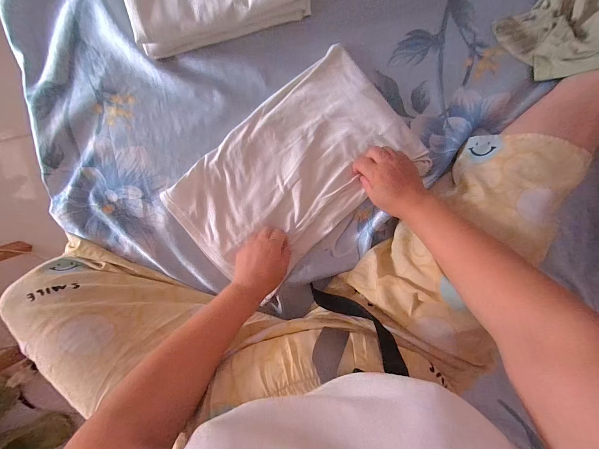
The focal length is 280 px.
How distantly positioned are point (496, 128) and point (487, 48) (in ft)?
0.445

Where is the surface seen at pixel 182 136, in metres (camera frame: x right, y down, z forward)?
(-0.194, -0.146, 0.465)

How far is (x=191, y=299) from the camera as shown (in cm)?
45.8

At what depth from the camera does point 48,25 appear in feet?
1.453

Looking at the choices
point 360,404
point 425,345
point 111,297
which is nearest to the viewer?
point 360,404

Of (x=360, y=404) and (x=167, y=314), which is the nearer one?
(x=360, y=404)

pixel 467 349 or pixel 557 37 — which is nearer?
pixel 467 349

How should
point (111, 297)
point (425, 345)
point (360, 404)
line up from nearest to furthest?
point (360, 404) < point (425, 345) < point (111, 297)

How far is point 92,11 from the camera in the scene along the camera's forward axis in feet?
1.413

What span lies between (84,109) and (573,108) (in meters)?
0.769

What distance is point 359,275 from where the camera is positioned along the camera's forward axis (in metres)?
0.446

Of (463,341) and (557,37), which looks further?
(557,37)

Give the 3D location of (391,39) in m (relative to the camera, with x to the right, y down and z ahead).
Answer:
(0.156, -0.313, 0.473)

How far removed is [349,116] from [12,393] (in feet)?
4.248

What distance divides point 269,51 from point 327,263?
36.9 cm

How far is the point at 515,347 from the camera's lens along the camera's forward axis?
269 mm

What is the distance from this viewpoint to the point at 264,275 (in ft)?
1.351

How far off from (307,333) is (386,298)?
0.123 m

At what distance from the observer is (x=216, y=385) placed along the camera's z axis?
31.6 cm

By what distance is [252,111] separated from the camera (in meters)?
0.463

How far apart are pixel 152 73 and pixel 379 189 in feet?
1.337

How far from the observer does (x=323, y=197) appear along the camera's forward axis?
1.547 ft

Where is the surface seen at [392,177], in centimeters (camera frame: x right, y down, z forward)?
(13.4, -6.8, 40.3)
